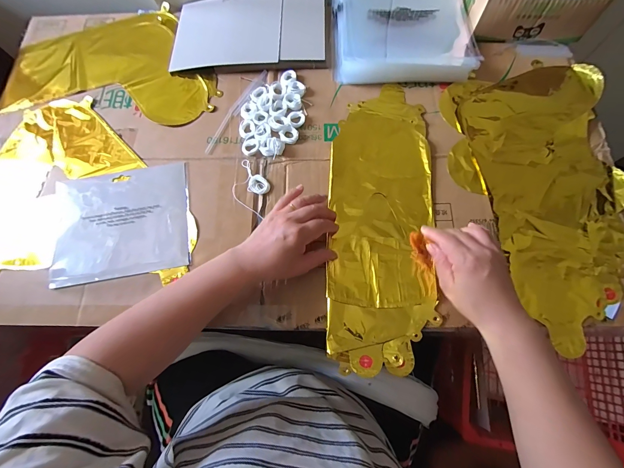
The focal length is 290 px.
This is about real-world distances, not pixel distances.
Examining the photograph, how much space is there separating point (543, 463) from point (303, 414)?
254 mm

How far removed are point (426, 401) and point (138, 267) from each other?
1.833 feet

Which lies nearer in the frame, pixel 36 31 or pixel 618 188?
pixel 618 188

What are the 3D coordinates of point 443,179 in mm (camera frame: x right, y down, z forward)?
(194, -80, 429)

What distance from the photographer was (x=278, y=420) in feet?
1.12

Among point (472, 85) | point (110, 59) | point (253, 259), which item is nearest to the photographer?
point (253, 259)

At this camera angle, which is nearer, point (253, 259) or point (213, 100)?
point (253, 259)

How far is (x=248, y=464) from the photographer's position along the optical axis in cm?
24.8

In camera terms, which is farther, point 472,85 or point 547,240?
point 472,85

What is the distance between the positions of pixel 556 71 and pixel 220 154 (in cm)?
58.2

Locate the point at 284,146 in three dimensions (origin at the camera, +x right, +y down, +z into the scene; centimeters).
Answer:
(-4.2, -13.7, 45.3)

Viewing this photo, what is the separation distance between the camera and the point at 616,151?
1136 millimetres

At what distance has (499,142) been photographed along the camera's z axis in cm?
43.5

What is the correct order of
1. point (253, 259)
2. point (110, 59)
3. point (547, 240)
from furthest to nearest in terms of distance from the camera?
point (110, 59) → point (547, 240) → point (253, 259)

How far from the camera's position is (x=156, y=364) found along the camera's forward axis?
1.062 ft

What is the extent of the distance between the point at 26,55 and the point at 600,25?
3.714ft

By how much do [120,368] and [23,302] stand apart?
0.24 m

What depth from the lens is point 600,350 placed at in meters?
0.69

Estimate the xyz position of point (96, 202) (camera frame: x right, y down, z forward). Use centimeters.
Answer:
(-31.9, -4.7, 42.9)

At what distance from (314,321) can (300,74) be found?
1.330 feet

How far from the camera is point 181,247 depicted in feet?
1.36

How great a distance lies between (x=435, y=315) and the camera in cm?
37.9

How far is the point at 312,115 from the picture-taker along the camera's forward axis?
472 mm
